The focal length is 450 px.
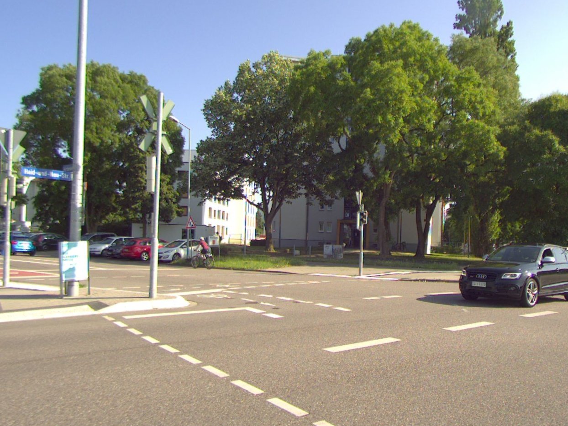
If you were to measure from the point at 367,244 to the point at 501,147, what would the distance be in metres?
29.5

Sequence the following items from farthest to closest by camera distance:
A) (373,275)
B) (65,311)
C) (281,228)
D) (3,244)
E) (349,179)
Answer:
(281,228) → (349,179) → (373,275) → (3,244) → (65,311)

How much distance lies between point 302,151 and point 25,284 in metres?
27.3

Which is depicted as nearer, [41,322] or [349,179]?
[41,322]

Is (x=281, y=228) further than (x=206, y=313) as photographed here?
Yes

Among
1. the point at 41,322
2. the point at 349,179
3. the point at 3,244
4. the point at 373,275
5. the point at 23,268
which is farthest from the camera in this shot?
the point at 349,179

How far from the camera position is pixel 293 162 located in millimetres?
37245

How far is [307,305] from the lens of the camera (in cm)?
1033

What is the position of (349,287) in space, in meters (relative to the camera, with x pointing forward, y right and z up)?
(14.50, 2.14, -2.35)

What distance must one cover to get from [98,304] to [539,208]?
29.8 m

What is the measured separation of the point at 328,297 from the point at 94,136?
156 ft

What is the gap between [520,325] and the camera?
8209 mm

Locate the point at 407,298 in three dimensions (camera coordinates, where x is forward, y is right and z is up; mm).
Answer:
(12048, 3382, -2249)

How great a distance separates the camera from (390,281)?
18.0 meters

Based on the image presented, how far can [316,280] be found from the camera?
680 inches

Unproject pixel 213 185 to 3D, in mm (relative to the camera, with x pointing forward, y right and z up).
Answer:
(41994, -6421, 2426)

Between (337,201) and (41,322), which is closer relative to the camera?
(41,322)

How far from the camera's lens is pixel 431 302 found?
11.1m

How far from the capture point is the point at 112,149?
59.3m

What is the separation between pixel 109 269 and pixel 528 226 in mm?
26154

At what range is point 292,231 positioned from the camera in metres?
56.6

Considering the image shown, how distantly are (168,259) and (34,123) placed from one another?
110 ft

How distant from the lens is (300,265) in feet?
85.6
